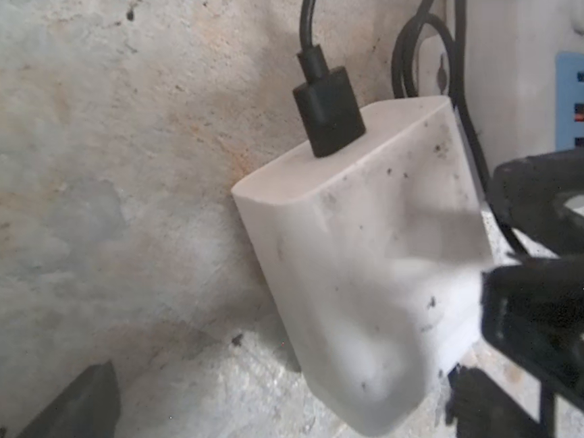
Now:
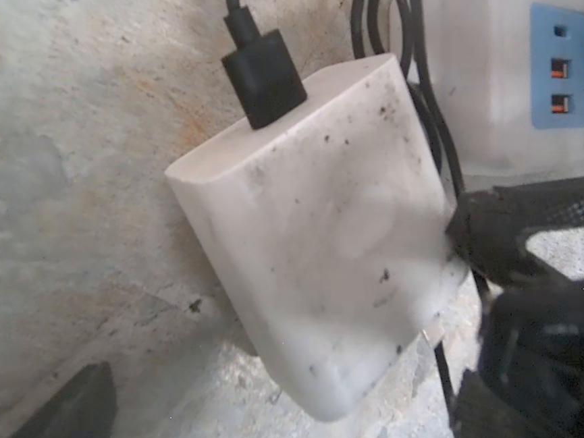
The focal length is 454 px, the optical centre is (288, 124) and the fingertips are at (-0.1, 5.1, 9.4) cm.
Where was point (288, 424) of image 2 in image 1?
out of view
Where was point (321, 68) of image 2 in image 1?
[368, 105]
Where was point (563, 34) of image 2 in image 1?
out of view
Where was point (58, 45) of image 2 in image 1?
[119, 95]
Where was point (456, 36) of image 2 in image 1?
[484, 82]
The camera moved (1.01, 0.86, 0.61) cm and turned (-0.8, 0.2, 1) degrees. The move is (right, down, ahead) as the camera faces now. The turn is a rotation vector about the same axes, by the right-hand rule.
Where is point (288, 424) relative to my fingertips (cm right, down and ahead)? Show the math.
Same point in image 1: out of view, so can't triangulate
Depth ≈ 12.3 cm
Right of the camera ≈ 0.0 cm
Down from the camera ≈ 7.6 cm
From the fingertips = (right, down, depth) - fingertips = (0.0, 7.6, 12.3) - (-0.1, 5.1, 9.4) = (0.1, 2.5, 2.9) cm
Is that point where the fingertips would close? no
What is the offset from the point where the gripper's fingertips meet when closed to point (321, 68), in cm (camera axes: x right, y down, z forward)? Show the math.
Same point in image 1: (368, 105)
Lens distortion: small, but non-square pixels can throw off triangulation
Depth ≈ 12.9 cm
Right of the camera = (x - centre x) * depth / focal length = (321 - 288) * 12.9 / 454 = 0.9 cm
Down from the camera = (y - centre y) * depth / focal length = (68 - 124) * 12.9 / 454 = -1.6 cm
From the fingertips = (right, down, depth) - fingertips = (0.9, -1.6, 12.9) - (-0.1, 5.1, 9.4) = (1.0, -6.7, 3.5) cm
Is that point where the fingertips would close? no
